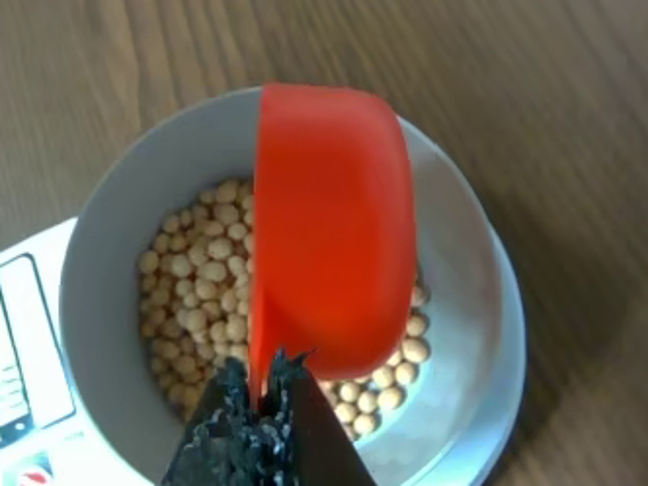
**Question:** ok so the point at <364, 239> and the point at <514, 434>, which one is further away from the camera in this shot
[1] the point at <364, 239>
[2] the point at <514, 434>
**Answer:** [2] the point at <514, 434>

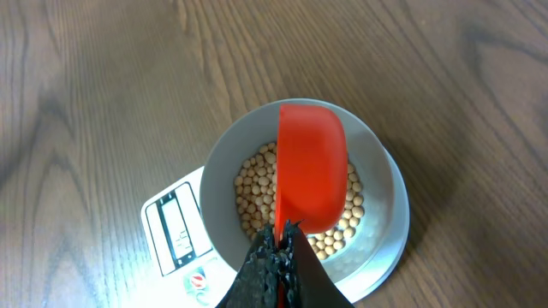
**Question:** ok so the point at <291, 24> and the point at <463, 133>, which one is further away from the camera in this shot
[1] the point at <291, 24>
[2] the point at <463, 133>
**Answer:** [1] the point at <291, 24>

